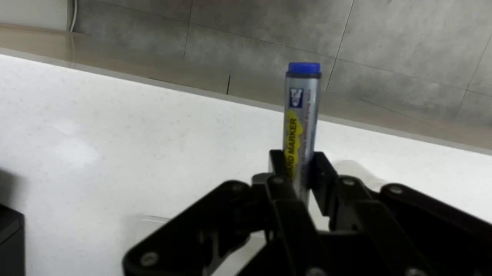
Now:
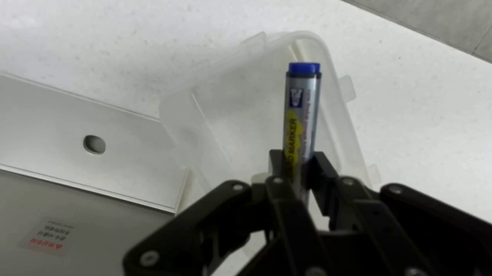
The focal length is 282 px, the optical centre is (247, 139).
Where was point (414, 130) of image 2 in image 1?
hidden
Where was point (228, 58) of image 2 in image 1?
hidden
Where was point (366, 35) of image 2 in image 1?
[403, 150]
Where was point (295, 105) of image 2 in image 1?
moved
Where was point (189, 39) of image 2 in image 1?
hidden
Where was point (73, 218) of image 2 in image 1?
out of view
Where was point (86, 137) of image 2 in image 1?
hidden
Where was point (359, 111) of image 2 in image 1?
hidden
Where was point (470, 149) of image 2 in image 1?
out of view
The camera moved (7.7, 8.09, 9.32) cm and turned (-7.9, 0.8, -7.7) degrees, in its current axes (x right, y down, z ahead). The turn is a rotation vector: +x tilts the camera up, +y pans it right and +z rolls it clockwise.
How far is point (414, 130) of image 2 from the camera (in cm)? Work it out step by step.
Same point in image 1: hidden, so can't triangulate
Estimated depth ≈ 28.2 cm
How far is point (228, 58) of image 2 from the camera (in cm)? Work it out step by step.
Same point in image 1: hidden, so can't triangulate
Estimated depth ≈ 24.8 cm
